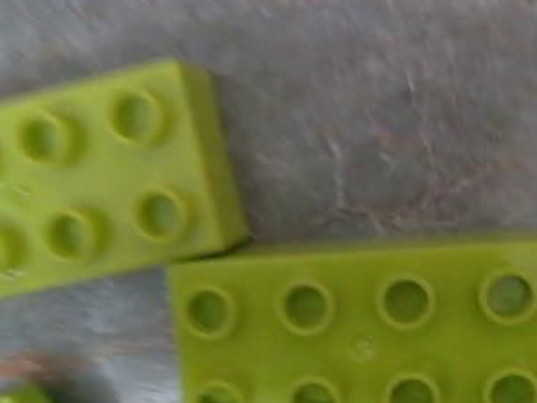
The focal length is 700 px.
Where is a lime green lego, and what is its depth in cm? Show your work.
Position in the image: (88, 179)
Opposite edges: (18, 98), (61, 284)
Apparent size = sqrt((61 - 18)^2 + (284 - 98)^2) = 191 px
True size: about 3.2 cm
Distance = focal length * true size / apparent size = 700 * 3.2 / 191 = 11.7 cm
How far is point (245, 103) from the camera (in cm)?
13.1
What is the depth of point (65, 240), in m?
0.120
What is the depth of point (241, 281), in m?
0.116
